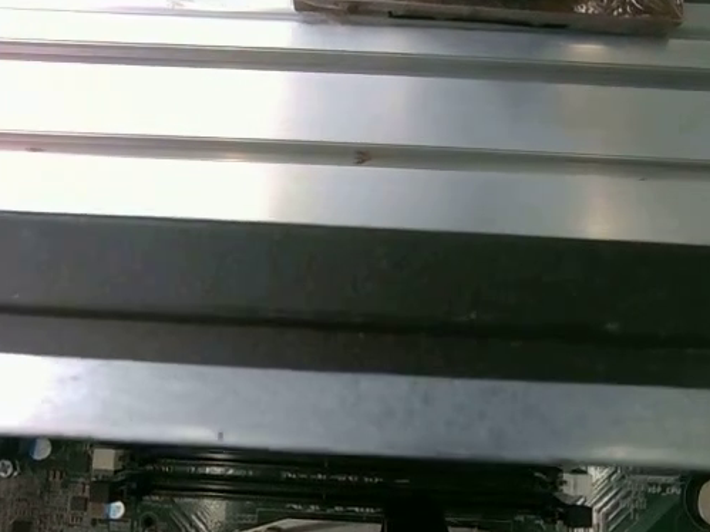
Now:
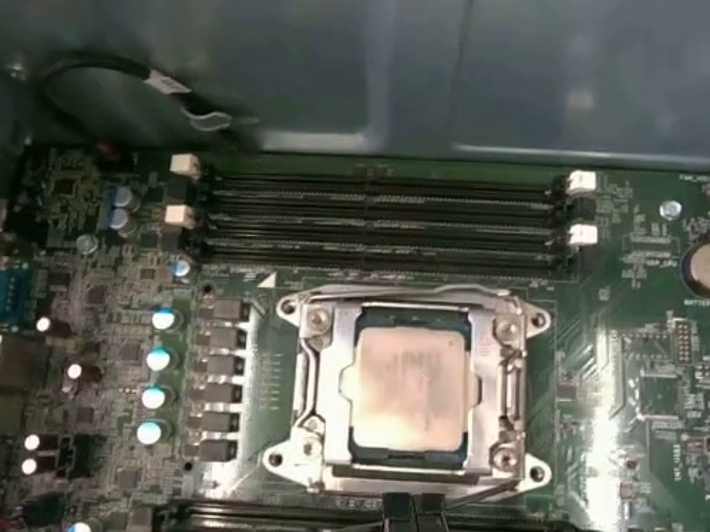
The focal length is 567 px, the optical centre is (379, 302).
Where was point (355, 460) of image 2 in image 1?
out of view
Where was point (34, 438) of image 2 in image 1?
out of view
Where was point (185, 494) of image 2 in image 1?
out of view
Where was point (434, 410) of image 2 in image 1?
out of view
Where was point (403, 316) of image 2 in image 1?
out of view
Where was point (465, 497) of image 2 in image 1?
out of view
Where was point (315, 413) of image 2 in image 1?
out of view
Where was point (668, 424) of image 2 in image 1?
out of view
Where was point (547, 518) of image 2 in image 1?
out of view
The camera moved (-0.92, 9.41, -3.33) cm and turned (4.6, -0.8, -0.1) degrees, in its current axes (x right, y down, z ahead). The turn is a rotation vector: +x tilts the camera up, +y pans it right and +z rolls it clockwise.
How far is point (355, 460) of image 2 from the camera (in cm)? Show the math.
Match in image 1: out of view, so can't triangulate
Depth ~ 20.0 cm
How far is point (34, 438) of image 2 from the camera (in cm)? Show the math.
Match in image 1: out of view, so can't triangulate
Depth ~ 19.5 cm
